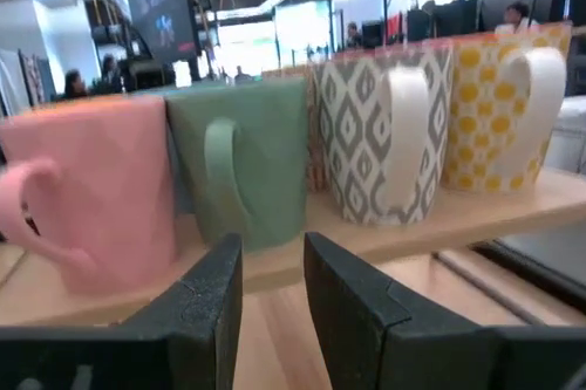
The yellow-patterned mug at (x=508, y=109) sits 20.7 centimeters from the gripper's fingertips.
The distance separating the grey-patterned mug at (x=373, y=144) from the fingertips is 13.1 centimeters.
